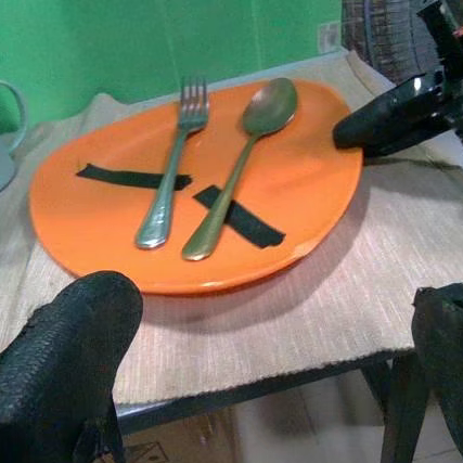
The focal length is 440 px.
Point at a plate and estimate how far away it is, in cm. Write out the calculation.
Pixel: (322, 184)
Endpoints: (40, 242), (360, 150)
Size in the image = √((360 − 40)² + (242 − 150)²) = 333 px
Actual size ≈ 19.8 cm
Distance = focal length × actual size ÷ size in the image = 440 × 19.8 ÷ 333 = 26.2 cm
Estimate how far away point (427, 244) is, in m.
0.22
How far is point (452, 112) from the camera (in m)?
0.22
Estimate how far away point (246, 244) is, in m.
0.24
